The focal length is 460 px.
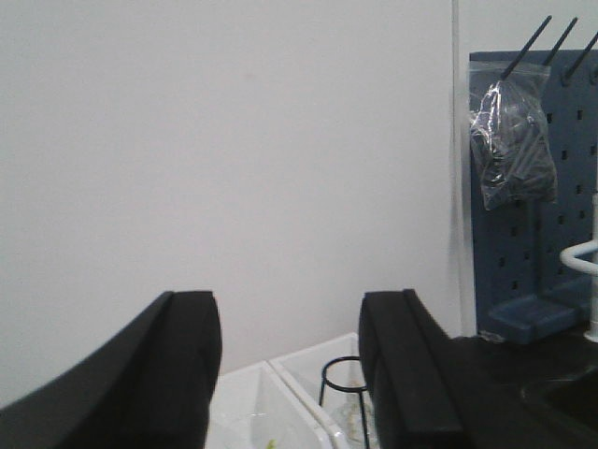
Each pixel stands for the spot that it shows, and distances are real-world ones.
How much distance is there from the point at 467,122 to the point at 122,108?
1.962 feet

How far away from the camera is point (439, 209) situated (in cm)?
91.4

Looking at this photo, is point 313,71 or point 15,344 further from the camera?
point 313,71

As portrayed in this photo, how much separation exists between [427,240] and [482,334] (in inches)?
8.39

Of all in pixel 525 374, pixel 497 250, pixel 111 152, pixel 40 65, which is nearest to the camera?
pixel 40 65

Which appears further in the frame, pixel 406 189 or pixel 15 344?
pixel 406 189

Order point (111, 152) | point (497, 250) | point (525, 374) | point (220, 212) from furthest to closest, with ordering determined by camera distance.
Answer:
point (497, 250), point (525, 374), point (220, 212), point (111, 152)

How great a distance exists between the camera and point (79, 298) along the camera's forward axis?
64.0 centimetres

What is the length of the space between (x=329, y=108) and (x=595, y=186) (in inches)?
25.28

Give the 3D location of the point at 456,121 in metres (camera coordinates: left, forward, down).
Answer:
(-0.314, 0.862, -0.153)

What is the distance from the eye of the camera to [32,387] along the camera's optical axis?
0.626 metres

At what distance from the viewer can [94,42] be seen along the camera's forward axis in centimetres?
60.5

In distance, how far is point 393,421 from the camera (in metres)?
0.077

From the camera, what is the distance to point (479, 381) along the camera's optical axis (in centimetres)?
8.0

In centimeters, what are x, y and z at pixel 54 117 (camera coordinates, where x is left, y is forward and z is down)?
(30.0, 59.9, -11.1)

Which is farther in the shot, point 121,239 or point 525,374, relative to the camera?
point 525,374

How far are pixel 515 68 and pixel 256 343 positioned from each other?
675 millimetres

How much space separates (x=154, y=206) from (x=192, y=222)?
6.0cm

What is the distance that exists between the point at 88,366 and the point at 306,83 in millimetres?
709

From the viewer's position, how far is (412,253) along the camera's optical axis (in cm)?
90.3

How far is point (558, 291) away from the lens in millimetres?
977

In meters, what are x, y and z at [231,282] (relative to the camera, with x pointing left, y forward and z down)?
(0.090, 0.735, 0.125)

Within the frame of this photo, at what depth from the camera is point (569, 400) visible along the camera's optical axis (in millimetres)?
721
